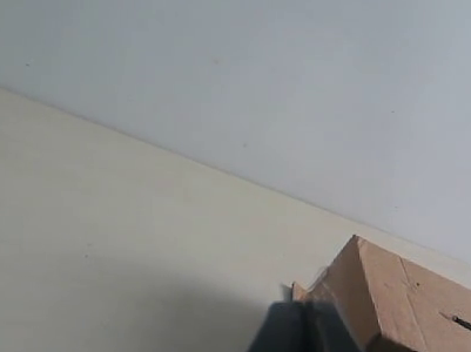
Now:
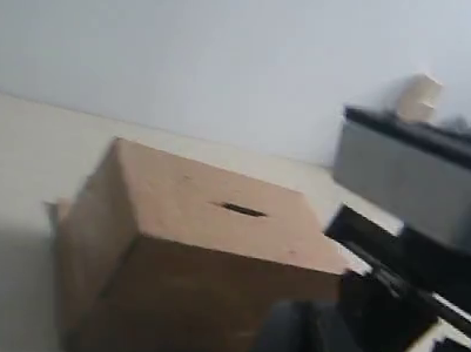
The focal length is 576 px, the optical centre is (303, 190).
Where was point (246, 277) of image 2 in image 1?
out of view
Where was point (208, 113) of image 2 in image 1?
[425, 219]
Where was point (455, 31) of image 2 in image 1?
out of view
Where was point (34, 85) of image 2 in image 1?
[279, 178]
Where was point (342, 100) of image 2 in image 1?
out of view
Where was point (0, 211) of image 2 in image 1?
[245, 288]
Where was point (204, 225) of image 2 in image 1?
[437, 337]
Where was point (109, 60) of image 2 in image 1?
[345, 162]
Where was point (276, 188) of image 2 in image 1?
out of view
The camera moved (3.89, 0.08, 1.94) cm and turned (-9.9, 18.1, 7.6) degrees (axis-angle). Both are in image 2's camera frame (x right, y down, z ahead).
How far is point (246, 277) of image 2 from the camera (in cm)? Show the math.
In image 1: out of view, so can't triangulate
Depth by eye ≈ 42.1 cm
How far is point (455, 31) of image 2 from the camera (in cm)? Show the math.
In image 1: out of view, so can't triangulate
Depth by eye ≈ 101.7 cm
